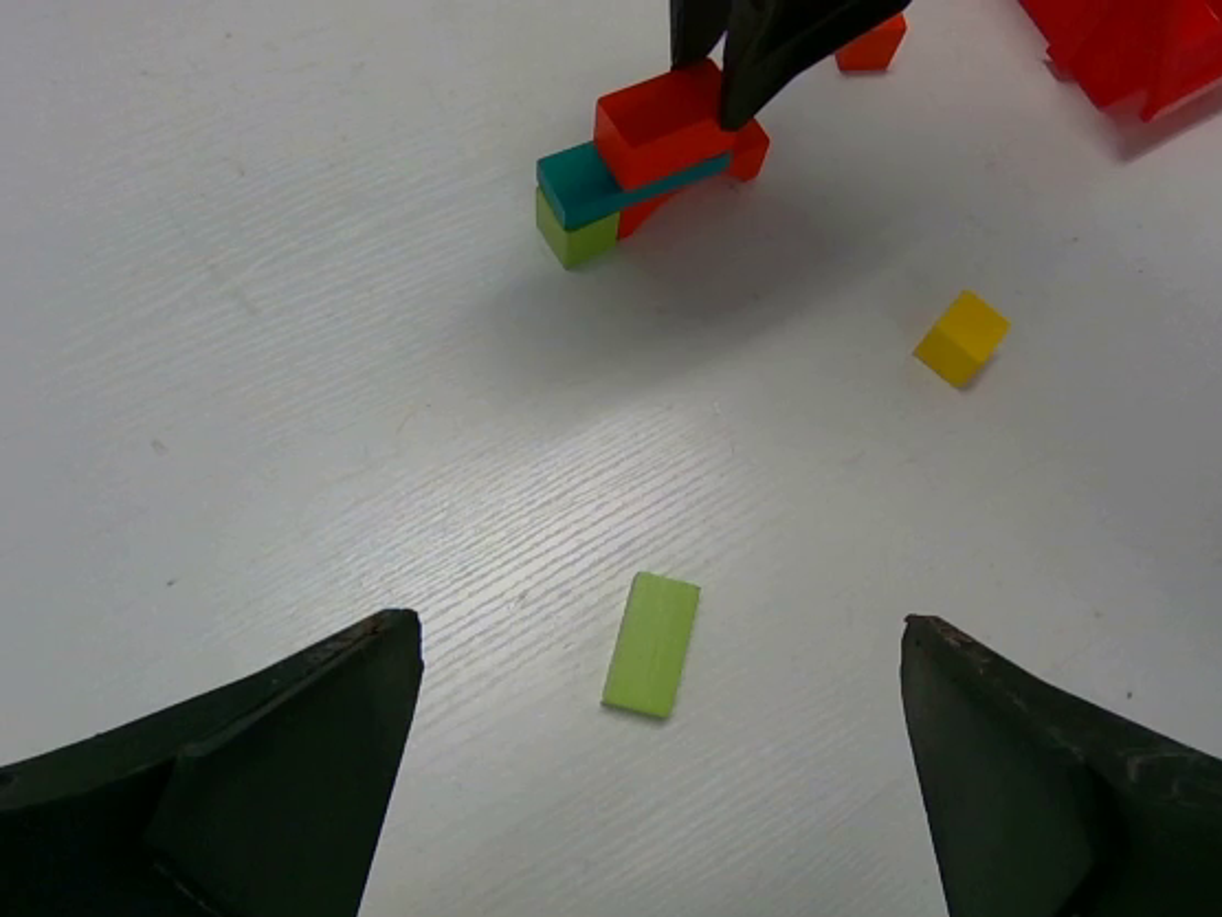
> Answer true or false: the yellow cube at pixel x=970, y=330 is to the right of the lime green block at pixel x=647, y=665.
true
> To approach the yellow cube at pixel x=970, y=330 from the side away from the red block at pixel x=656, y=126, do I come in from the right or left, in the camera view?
right
